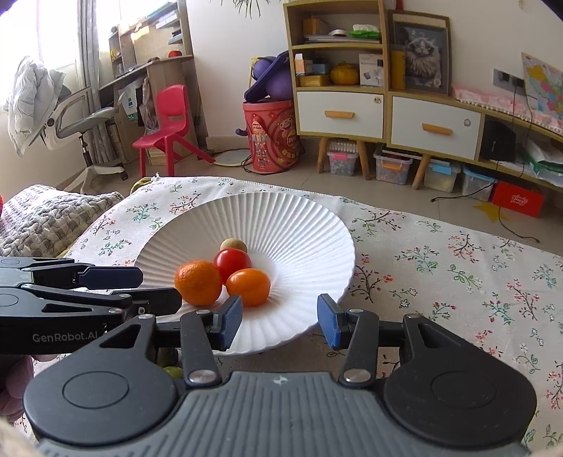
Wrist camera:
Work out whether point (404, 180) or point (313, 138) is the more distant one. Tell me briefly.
Of point (404, 180) and point (313, 138), the one farther from the camera is point (313, 138).
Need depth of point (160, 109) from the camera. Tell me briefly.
The camera sees point (160, 109) at a depth of 126.8 cm.
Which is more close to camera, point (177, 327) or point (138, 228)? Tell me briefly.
Of point (177, 327) and point (138, 228), the camera is closer to point (177, 327).
